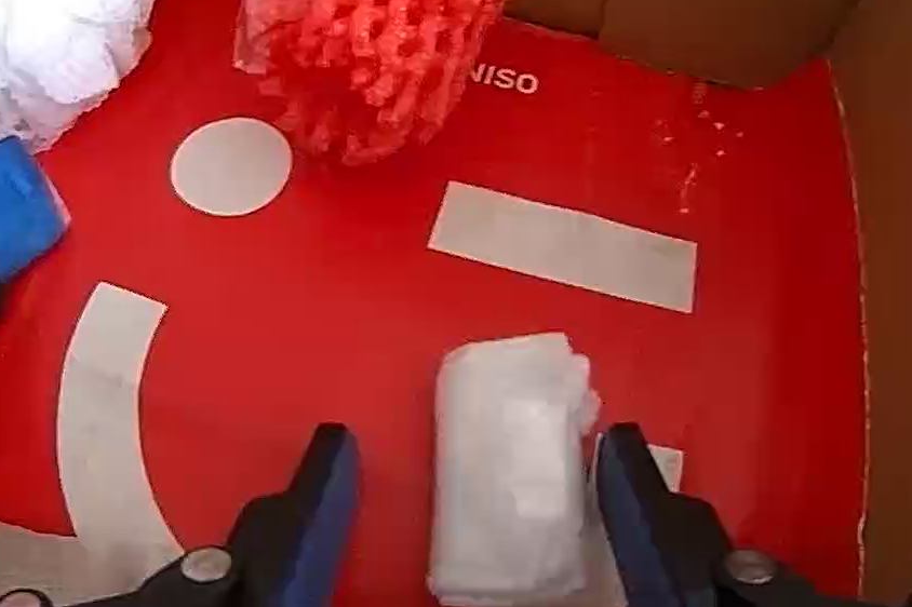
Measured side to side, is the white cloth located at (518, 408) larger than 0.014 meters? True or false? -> True.
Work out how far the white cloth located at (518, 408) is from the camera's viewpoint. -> 4.6 inches.
